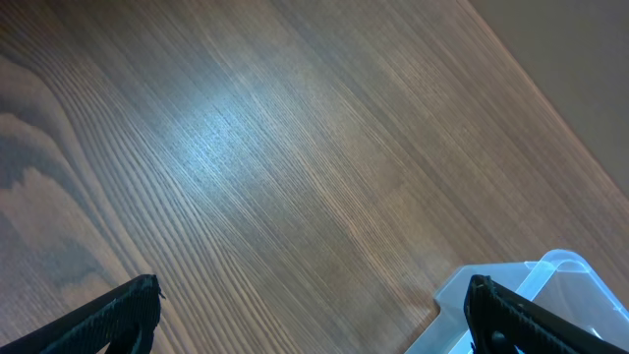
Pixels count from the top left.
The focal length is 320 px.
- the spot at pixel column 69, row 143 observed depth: 0.34 m
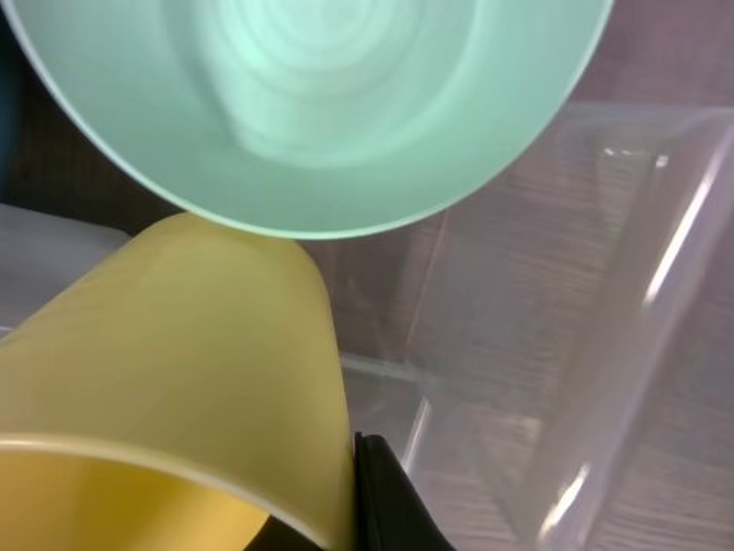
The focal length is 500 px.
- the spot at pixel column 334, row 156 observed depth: 0.15 m
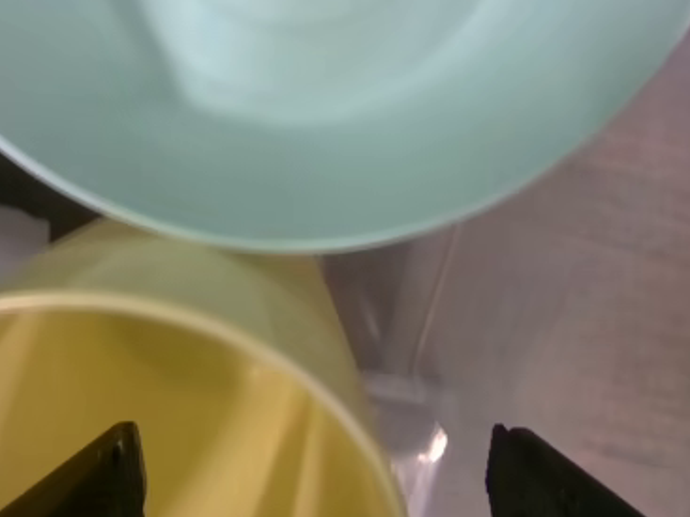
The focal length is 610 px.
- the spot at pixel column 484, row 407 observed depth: 0.18 m
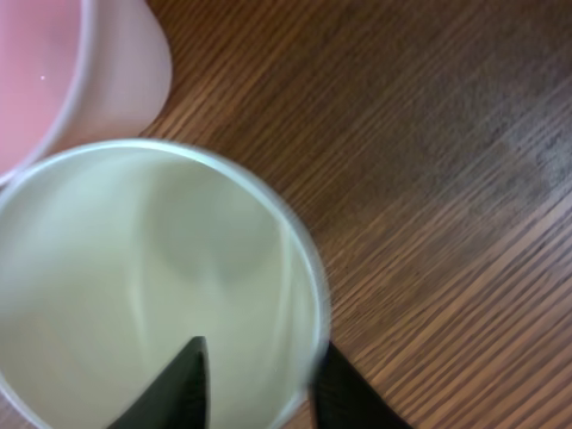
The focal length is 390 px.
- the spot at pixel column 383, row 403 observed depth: 0.06 m
